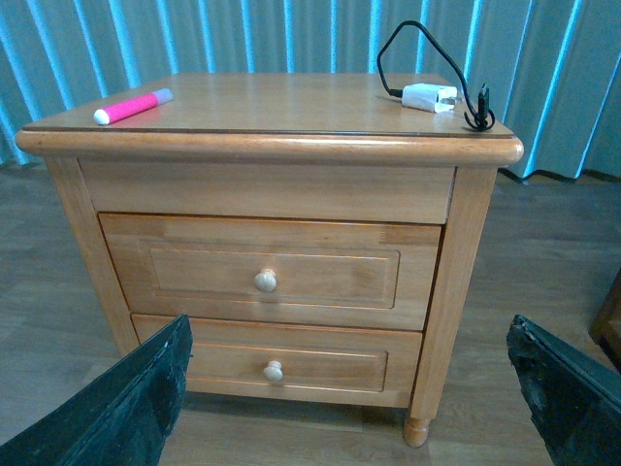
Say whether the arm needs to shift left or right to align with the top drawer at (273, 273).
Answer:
Left
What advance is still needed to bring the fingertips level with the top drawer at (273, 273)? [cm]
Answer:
27.8 cm
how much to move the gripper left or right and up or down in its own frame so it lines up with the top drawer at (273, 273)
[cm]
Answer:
Left: 5.2 cm, then down: 18.1 cm
